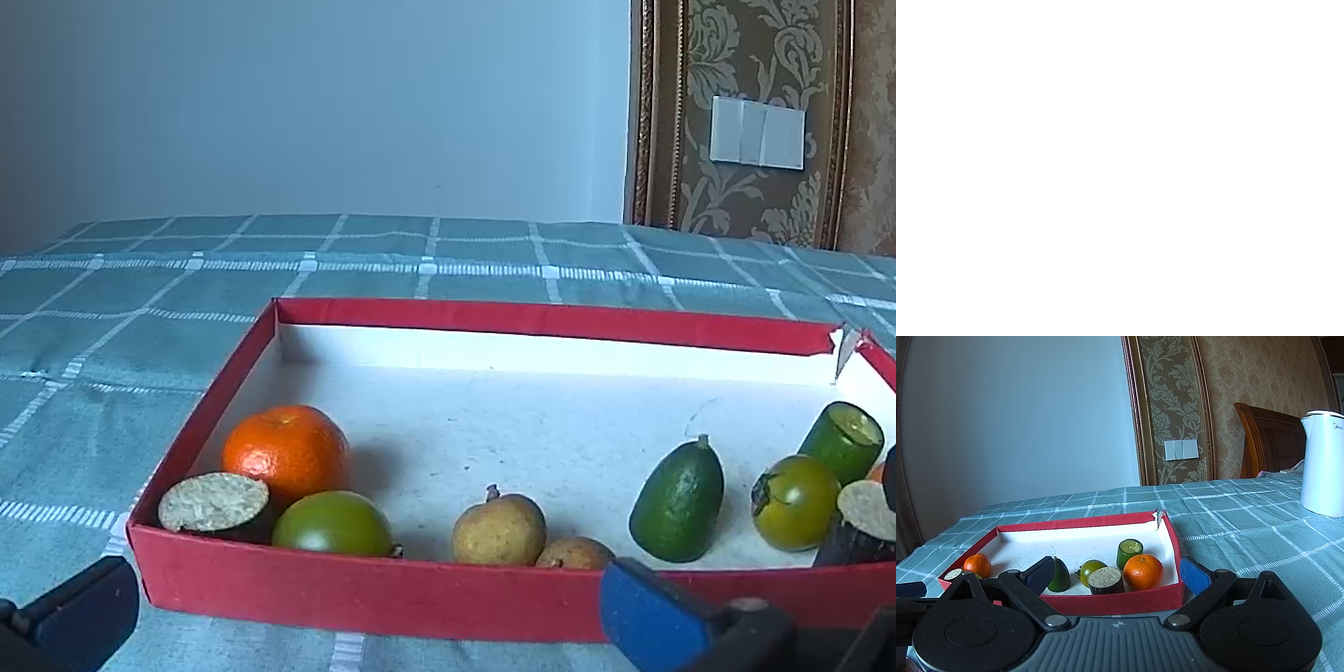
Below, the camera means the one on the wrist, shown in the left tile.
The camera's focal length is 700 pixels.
End to end, the green tomato located at [335, 523] spans about 3.1 centimetres.
The Euclidean distance from the avocado located at [678, 499] to the shallow red box located at [354, 596] measures 11.0 centimetres.
The distance from the camera to the green tomato located at [335, 523] is 19.4 centimetres.
